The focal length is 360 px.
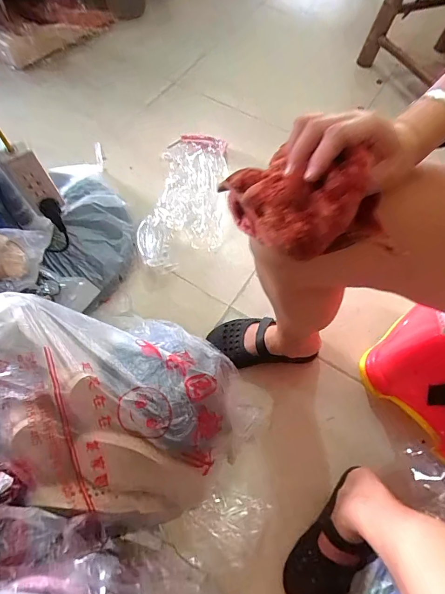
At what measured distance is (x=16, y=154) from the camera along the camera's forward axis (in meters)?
0.567

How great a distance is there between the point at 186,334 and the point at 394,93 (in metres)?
1.217

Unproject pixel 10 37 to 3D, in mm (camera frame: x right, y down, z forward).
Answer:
(-702, -856, 1190)

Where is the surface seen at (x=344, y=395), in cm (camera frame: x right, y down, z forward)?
(25.4, 20.4, 74.8)

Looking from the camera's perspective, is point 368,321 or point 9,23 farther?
point 9,23

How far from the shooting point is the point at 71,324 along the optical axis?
1.948 feet

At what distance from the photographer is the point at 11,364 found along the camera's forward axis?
0.512m

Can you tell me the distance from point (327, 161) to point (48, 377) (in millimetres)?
458

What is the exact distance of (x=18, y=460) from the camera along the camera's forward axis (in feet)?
1.616

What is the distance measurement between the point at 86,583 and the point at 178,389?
0.262 meters

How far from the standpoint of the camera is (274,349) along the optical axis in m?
0.700

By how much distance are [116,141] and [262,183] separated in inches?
48.08

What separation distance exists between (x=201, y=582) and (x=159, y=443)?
9.26 inches

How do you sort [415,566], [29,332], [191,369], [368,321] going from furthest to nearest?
[368,321] → [191,369] → [29,332] → [415,566]

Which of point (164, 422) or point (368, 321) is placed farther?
point (368, 321)

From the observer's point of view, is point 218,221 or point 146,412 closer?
point 146,412

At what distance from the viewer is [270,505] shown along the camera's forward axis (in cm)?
65.9

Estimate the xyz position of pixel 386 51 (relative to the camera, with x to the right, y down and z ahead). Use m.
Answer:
(0.553, -0.826, 1.214)

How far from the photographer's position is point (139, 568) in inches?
21.64

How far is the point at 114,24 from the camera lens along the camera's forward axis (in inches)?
49.39

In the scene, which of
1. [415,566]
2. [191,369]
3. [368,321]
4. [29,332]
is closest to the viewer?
[415,566]

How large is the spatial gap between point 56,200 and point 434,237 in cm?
61.3

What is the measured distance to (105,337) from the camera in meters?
0.605
